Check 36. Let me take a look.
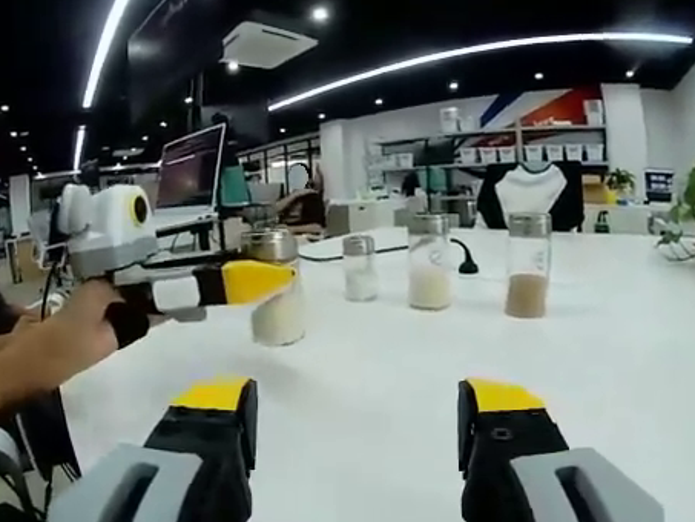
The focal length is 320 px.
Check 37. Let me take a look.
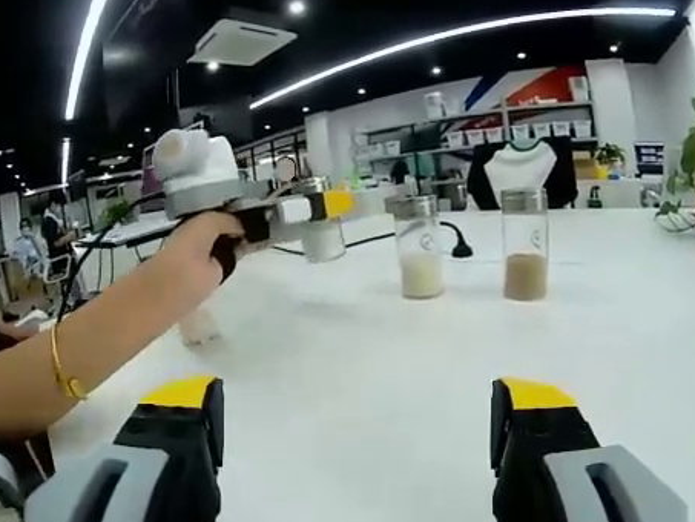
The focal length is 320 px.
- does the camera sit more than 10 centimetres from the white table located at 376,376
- yes
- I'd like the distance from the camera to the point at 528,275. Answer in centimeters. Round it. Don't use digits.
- thirty-two centimetres
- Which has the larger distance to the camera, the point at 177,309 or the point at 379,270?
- the point at 379,270
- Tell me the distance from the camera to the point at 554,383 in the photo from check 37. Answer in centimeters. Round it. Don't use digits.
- nineteen centimetres
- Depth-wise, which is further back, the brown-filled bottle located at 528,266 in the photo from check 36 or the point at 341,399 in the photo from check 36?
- the brown-filled bottle located at 528,266 in the photo from check 36
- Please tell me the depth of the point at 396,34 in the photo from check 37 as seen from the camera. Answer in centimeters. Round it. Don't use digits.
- three hundred forty-nine centimetres
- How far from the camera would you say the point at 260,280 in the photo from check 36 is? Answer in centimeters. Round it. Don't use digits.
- twenty-one centimetres
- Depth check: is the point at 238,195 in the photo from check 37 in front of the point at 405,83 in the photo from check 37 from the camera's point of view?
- yes
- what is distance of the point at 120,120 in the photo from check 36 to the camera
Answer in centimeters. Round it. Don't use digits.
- four hundred eight centimetres
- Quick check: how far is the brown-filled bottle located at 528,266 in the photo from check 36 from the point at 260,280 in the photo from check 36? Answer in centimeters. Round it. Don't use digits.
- twenty-nine centimetres
